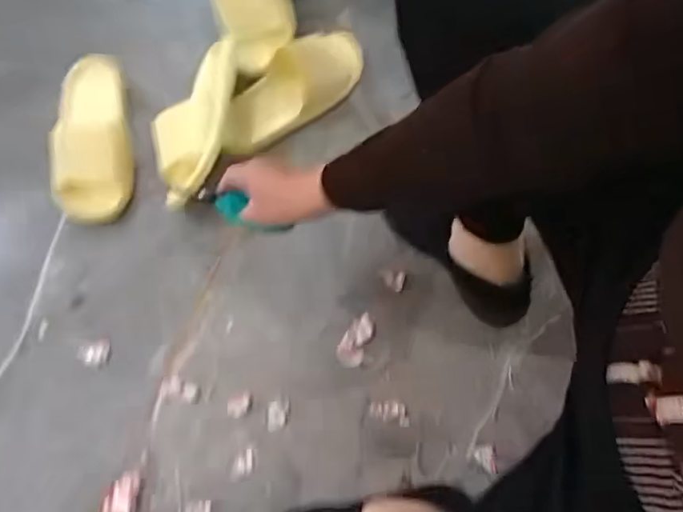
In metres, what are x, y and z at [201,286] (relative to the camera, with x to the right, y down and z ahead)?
(-0.185, 0.041, 0.750)

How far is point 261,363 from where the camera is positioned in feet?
2.374

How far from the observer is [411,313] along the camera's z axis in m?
0.736

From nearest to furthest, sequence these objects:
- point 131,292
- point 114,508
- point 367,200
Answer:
point 367,200 < point 114,508 < point 131,292

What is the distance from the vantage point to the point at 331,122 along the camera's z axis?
828 millimetres

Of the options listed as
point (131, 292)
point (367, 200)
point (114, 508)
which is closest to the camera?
point (367, 200)

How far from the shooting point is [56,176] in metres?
0.767

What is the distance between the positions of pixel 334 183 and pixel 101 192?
0.423 meters

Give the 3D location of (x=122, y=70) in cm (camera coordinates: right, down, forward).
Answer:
(-30.3, -25.8, 78.7)

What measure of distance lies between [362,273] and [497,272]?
18.5 centimetres

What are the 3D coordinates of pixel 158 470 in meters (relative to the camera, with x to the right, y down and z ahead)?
(-0.219, 0.258, 0.682)

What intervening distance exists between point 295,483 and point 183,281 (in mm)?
295

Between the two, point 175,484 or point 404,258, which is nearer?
point 175,484

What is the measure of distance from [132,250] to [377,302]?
337 mm

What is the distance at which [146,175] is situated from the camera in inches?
30.94

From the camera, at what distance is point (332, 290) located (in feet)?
2.500

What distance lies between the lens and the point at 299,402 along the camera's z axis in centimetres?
70.4

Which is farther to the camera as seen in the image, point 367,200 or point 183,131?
point 183,131

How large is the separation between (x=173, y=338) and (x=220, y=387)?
0.296 feet

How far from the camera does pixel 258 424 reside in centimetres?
69.9

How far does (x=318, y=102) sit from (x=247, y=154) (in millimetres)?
135

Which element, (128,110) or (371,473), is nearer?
(371,473)

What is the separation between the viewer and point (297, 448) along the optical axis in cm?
69.4
